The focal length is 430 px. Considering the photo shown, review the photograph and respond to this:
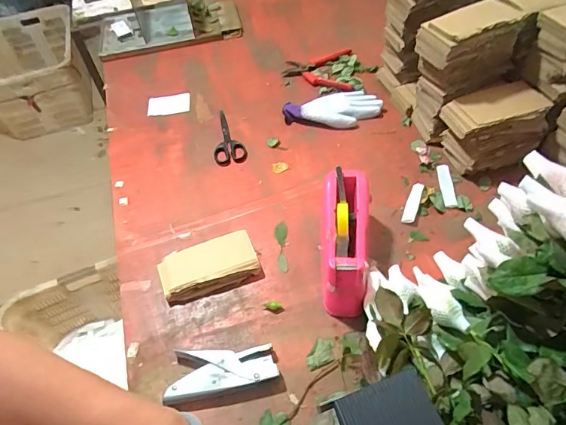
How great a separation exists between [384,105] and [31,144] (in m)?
1.865

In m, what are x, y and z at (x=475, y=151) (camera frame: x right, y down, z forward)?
(0.329, -0.104, 0.736)

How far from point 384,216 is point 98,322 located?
3.592 feet

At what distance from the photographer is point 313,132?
89.9 cm

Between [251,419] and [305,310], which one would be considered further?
[305,310]

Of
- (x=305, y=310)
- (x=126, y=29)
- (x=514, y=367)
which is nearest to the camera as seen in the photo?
(x=514, y=367)

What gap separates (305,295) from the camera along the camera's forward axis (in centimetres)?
66.1

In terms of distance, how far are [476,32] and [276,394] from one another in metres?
0.631

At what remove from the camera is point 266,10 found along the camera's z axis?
4.031 feet

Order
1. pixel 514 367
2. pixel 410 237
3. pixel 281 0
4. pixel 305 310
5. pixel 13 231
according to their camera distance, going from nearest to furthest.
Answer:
pixel 514 367
pixel 305 310
pixel 410 237
pixel 281 0
pixel 13 231

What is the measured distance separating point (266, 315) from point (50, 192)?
5.108ft

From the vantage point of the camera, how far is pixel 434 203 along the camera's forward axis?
747mm

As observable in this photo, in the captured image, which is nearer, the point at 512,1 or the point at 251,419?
the point at 251,419

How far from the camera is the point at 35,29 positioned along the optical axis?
2158 millimetres

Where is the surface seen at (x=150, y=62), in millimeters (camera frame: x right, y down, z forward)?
(-337, -383, 1096)

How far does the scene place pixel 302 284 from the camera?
26.49 inches

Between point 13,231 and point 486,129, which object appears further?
point 13,231

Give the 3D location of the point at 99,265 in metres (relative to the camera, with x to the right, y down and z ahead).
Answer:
(-0.539, 0.156, 1.265)

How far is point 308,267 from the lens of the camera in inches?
27.17

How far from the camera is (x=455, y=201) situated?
752mm

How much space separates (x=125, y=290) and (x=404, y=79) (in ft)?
2.280

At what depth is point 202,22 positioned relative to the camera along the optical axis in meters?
1.144

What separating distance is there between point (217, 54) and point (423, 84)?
53.8cm
